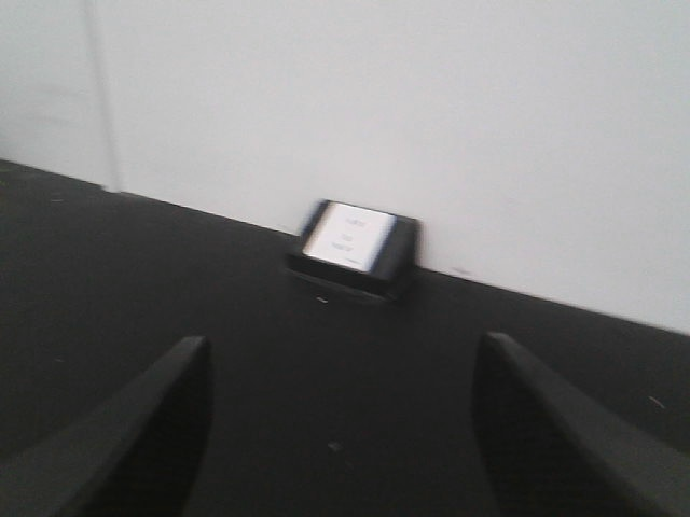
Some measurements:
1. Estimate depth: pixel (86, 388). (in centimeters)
48.7
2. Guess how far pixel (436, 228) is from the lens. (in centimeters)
65.9
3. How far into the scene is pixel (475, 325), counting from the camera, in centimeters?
57.8
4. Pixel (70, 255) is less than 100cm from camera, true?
yep
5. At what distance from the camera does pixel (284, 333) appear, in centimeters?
56.4
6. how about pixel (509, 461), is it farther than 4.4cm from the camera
yep
